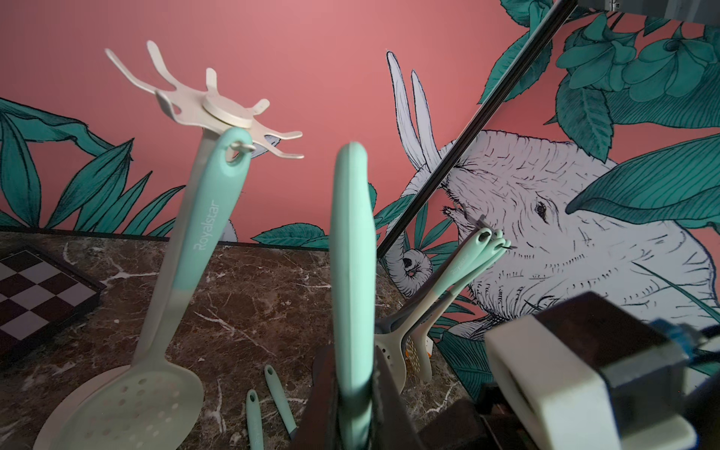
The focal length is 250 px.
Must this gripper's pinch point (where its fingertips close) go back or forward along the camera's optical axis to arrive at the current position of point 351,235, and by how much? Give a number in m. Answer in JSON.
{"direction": "back", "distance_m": 0.033}

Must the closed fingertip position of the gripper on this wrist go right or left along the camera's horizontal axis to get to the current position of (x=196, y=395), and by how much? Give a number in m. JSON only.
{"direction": "left", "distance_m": 0.162}

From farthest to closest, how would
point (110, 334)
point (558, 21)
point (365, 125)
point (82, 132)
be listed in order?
point (558, 21), point (365, 125), point (82, 132), point (110, 334)

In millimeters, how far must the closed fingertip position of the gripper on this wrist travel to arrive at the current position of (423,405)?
631

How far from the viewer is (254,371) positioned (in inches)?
17.40

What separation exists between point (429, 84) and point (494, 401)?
28.18 inches

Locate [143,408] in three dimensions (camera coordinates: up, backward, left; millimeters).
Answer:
(-167, -237, 198)

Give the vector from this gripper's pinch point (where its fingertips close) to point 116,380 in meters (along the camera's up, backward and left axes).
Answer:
(-0.079, -0.120, 0.203)

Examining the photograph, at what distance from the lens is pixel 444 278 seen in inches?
13.97

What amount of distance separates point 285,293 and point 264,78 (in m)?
0.44

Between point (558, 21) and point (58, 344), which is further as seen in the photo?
point (558, 21)

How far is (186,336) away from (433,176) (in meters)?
0.84

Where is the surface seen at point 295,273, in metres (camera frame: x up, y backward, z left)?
(-0.139, -0.684, 0.158)

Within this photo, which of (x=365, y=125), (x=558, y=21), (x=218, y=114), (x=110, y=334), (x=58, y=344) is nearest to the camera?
(x=218, y=114)

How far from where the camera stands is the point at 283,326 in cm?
54.0

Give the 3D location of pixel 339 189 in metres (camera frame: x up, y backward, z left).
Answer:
(0.007, -0.065, 0.004)

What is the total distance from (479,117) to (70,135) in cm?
99.6

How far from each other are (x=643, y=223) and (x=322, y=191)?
0.77 metres

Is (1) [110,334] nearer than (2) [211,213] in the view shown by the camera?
No

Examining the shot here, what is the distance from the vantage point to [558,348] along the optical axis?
0.287ft

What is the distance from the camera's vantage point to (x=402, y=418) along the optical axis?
0.205 ft

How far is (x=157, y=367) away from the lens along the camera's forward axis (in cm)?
22.5

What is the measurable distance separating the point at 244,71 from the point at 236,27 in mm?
63

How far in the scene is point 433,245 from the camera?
0.93m

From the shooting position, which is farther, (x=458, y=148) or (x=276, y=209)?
(x=458, y=148)

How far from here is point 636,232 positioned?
0.57 m

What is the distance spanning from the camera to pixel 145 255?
1.602 feet
